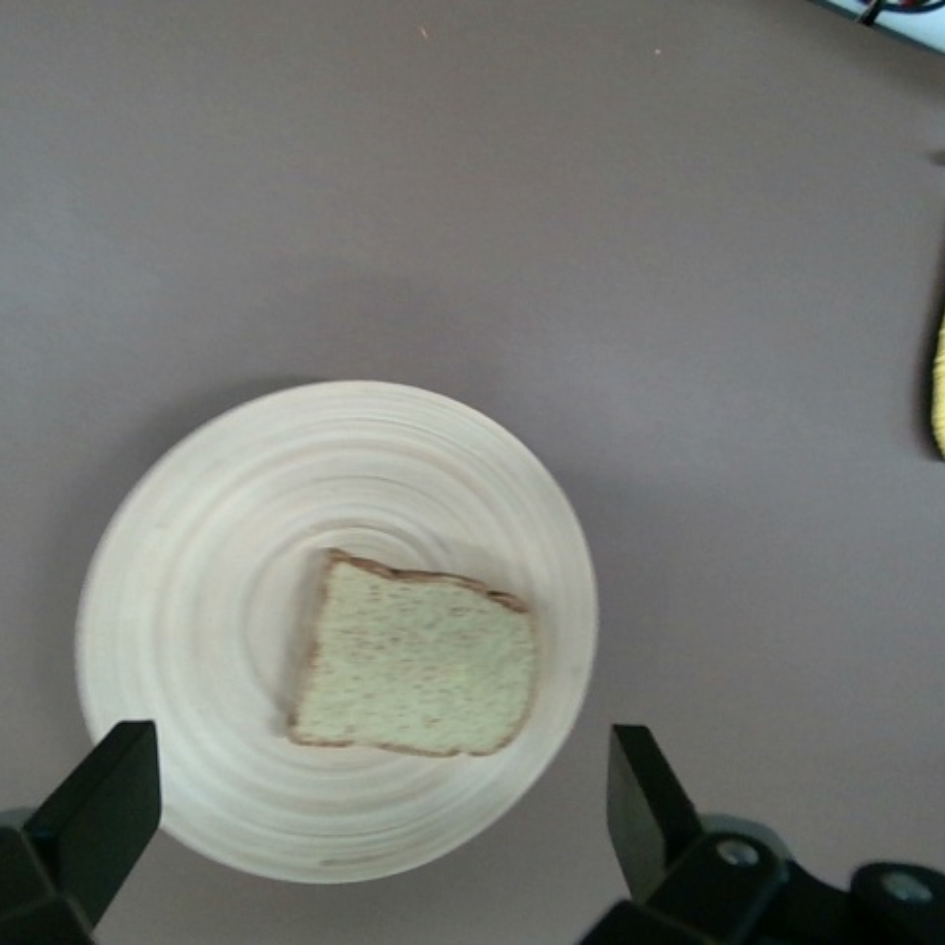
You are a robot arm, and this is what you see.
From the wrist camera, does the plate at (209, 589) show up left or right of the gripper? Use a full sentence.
In the photo, the plate at (209, 589) is found to the left of the gripper.
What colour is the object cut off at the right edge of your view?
The object cut off at the right edge is yellow.
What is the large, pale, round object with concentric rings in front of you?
It is a plate.
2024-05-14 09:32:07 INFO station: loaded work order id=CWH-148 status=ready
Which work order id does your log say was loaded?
CWH-148
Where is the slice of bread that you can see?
The slice of bread is on the round plate.
